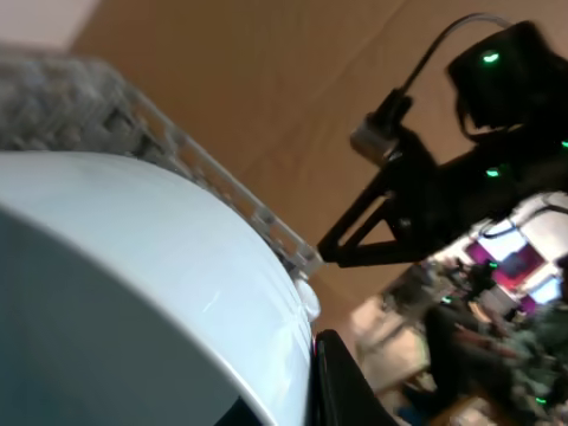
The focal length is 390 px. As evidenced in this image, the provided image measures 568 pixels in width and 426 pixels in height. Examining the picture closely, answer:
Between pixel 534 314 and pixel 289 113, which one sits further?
pixel 534 314

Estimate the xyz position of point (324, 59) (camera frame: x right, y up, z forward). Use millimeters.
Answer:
(78, 287, 716)

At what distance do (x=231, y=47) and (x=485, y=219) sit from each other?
60.4 centimetres

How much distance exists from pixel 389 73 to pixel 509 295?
2.074m

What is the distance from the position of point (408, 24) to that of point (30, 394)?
2.468 ft

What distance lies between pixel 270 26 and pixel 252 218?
0.357 meters

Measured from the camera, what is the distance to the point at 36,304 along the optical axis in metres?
0.101

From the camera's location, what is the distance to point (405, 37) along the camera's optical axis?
686mm

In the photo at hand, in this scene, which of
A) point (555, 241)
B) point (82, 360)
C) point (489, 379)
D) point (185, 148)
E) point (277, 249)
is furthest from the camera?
point (555, 241)

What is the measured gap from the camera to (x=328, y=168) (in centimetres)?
78.9

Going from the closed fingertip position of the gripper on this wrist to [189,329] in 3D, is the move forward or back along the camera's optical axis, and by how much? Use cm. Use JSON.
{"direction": "back", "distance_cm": 3.9}

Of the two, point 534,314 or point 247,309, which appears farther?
point 534,314

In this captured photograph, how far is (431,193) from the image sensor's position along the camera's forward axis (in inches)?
10.88

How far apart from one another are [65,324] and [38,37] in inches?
29.16

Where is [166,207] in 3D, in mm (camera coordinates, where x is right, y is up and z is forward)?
(-23, 1, 76)

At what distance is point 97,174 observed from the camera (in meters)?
0.075

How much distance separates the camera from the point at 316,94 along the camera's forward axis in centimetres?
73.9

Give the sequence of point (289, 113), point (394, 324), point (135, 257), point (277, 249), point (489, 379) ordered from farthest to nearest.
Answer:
point (394, 324), point (489, 379), point (289, 113), point (277, 249), point (135, 257)

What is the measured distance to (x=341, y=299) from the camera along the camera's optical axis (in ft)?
2.959

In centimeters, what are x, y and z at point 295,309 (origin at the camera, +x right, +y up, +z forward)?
(0.3, -2.1, 8.5)

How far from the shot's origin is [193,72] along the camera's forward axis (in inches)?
29.64

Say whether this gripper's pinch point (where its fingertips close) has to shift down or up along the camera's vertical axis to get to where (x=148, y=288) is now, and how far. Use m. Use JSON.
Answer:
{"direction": "up", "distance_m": 0.023}

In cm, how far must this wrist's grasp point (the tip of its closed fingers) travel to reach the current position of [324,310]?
72.2

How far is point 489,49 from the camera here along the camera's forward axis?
0.268 m

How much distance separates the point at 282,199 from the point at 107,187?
75.2cm

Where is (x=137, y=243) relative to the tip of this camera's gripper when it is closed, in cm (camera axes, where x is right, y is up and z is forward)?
(-2.9, 2.9, -3.3)

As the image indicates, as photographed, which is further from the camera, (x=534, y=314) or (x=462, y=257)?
(x=462, y=257)
